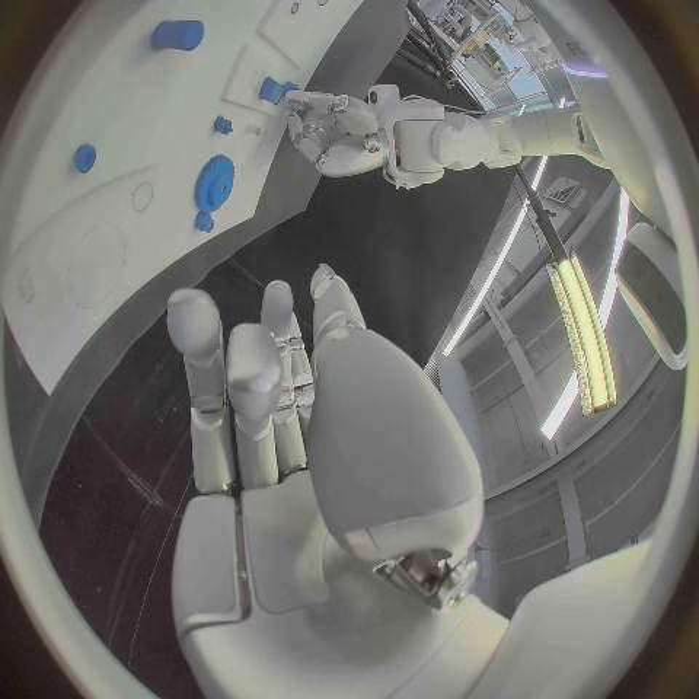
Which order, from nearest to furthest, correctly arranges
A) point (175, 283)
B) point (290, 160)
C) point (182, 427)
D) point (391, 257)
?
point (175, 283) → point (290, 160) → point (182, 427) → point (391, 257)

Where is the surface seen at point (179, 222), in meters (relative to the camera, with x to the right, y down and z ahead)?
(-0.192, -0.120, 0.164)

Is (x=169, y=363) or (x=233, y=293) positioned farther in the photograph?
(x=233, y=293)

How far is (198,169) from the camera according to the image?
147mm

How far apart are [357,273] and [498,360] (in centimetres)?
249.4

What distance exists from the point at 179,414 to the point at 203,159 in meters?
0.678

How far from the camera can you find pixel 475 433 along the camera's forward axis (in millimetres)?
1953

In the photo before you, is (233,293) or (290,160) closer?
(290,160)

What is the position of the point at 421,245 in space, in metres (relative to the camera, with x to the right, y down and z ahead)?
(0.483, -0.509, 1.086)

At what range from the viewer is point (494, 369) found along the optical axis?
2315mm

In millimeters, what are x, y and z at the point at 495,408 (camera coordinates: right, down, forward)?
(2129, 667, 2197)

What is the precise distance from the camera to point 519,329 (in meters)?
2.121

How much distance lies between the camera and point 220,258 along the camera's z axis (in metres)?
0.317

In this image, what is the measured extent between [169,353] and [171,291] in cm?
57.5

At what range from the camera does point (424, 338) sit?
1.326 m

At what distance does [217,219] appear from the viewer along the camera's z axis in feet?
0.790

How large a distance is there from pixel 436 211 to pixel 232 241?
1.163 metres

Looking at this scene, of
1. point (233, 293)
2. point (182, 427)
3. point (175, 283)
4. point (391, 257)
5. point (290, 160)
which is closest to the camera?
point (175, 283)

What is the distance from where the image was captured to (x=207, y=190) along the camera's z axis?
0.168m

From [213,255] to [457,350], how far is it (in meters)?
3.209

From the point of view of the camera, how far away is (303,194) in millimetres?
591

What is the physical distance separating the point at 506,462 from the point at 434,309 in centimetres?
187.4

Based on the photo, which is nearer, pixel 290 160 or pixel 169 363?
pixel 290 160
